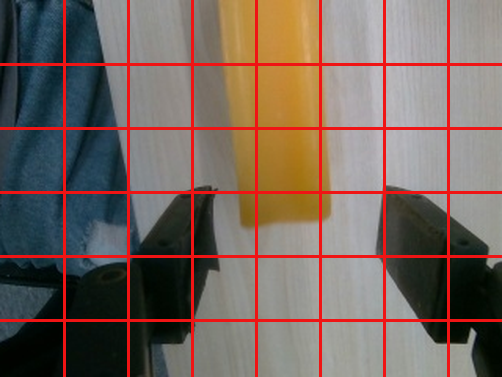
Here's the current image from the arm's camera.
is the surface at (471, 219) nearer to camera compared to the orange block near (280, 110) no
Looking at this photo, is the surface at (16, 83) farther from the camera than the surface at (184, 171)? yes
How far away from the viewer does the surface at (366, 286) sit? 18.4 cm
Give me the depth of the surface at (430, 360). 19.3 cm
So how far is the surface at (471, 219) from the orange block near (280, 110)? 12.5 cm
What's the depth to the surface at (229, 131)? 17.1 cm
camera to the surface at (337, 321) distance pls 19.1 cm
